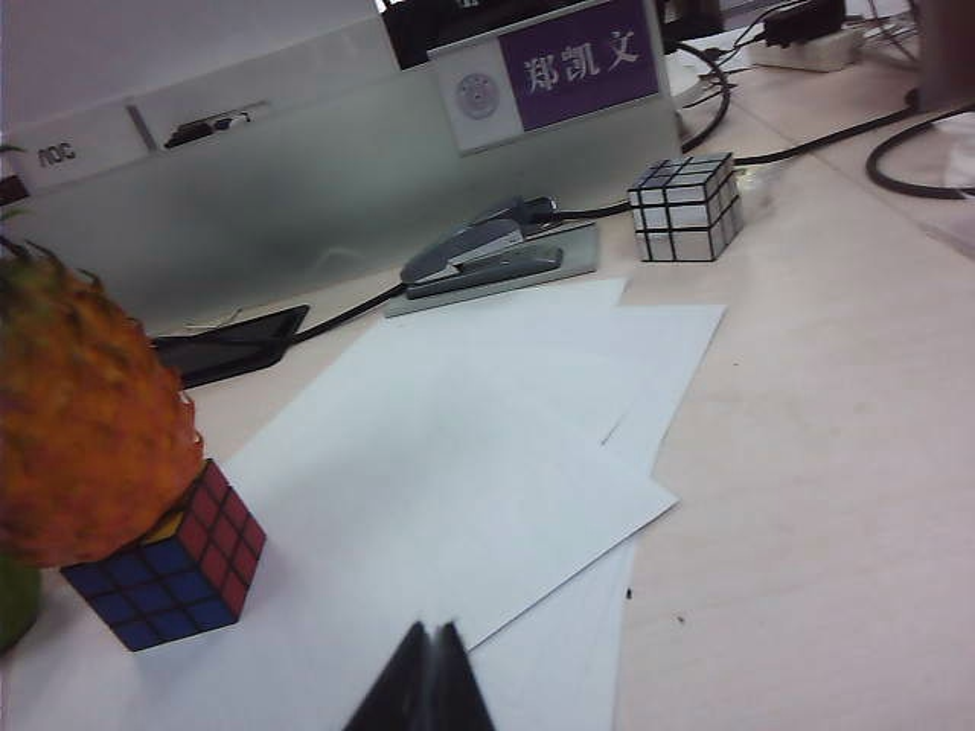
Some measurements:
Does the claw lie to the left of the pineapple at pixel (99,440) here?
no
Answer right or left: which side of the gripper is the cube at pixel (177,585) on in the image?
left
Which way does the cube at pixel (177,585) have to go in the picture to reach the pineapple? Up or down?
up
